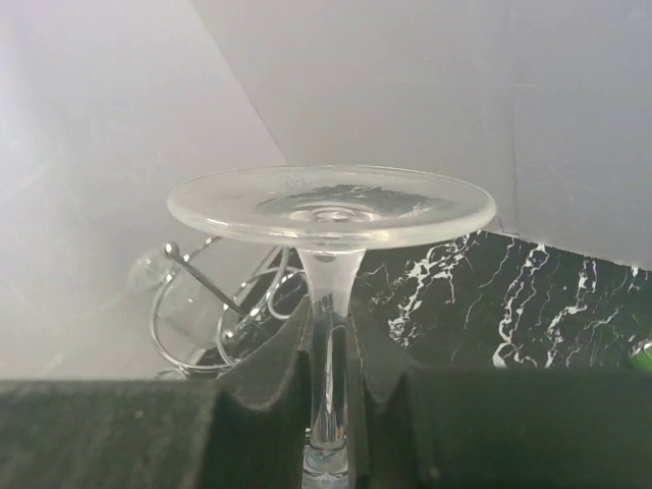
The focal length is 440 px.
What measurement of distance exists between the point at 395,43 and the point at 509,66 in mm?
122

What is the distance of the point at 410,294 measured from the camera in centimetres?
59.1

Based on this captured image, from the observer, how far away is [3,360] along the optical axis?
53.0 centimetres

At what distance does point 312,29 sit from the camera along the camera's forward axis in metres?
0.51

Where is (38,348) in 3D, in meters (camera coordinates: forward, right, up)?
(0.557, -0.361, -0.131)

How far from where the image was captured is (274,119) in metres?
0.71

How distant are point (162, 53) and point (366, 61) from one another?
0.887 ft

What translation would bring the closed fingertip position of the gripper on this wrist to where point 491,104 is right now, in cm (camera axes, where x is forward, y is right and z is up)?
(30.4, 17.0, 16.6)

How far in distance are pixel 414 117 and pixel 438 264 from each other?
0.656 ft

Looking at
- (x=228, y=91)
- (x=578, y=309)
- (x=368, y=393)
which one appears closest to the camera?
(x=368, y=393)

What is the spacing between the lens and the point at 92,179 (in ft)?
1.82

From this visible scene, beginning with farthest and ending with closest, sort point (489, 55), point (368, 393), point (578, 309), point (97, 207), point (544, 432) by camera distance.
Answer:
point (97, 207) → point (578, 309) → point (489, 55) → point (368, 393) → point (544, 432)

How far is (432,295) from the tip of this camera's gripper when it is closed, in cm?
45.1

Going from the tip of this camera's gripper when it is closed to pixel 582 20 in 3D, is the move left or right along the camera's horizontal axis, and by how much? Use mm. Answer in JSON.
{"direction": "right", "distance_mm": 202}

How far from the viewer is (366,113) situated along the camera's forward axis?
0.58 metres

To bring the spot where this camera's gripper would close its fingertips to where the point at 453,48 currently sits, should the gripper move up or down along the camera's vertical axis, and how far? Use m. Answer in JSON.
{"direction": "up", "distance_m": 0.213}

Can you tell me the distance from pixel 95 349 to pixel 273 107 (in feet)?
1.43

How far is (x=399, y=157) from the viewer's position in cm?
60.5

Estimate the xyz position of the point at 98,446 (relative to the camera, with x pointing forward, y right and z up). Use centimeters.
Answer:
(3.1, -1.6, -1.4)

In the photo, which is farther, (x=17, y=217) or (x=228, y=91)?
(x=228, y=91)

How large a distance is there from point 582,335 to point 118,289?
588 millimetres

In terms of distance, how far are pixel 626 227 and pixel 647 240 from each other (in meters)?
0.03

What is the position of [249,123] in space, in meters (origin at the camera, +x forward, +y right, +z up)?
(0.709, -0.122, 0.192)

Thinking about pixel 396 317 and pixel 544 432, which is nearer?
pixel 544 432

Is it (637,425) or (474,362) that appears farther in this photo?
(474,362)

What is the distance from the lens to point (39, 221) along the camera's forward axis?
0.52 meters

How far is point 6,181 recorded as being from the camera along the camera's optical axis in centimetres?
48.8
